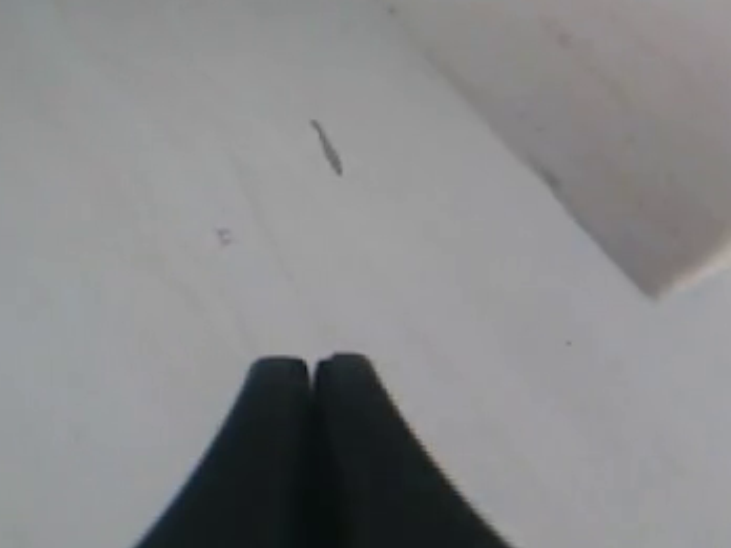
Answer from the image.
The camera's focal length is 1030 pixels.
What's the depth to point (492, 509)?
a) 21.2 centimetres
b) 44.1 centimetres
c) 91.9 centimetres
a

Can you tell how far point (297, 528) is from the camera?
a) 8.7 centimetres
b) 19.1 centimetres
a

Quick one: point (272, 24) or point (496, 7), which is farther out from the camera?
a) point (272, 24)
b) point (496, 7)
a

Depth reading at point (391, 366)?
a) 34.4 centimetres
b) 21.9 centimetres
b

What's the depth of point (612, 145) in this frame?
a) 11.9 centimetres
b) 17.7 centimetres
a

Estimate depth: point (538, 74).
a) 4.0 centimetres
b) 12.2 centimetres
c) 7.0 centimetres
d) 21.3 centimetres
b

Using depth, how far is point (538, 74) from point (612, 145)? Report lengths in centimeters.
1.2 centimetres

